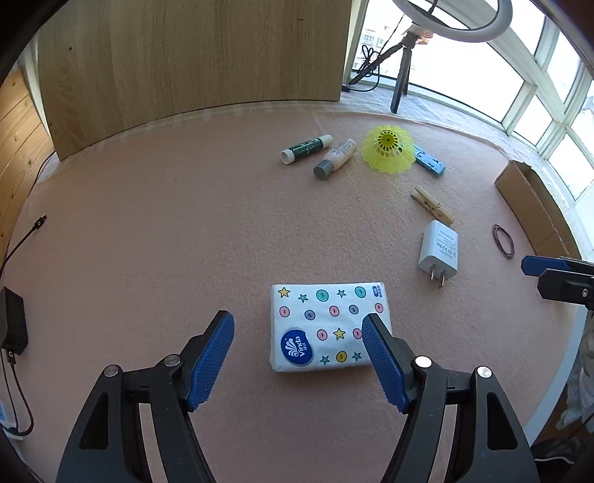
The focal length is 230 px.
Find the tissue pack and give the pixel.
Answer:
[329,327]

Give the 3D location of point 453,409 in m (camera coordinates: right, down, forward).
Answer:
(0.132, 0.133, 0.126)

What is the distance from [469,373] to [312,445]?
0.367 ft

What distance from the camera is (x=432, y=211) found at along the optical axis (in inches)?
8.75

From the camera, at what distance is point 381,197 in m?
0.225

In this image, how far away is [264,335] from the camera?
149 millimetres

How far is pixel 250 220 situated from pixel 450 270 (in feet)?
0.597

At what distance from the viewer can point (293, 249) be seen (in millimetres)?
184

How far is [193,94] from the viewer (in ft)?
0.871

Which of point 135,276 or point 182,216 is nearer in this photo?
point 135,276

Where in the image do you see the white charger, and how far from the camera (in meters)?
[439, 252], 0.171 meters

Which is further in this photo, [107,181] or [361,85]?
[361,85]

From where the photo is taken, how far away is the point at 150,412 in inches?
4.20

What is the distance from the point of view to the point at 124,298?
0.144 m

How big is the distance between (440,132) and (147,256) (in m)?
0.518

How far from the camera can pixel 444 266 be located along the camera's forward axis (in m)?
0.170

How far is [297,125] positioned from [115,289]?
289 millimetres

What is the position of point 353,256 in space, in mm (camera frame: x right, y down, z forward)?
(45, 2, 186)

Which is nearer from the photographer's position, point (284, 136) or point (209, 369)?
point (209, 369)
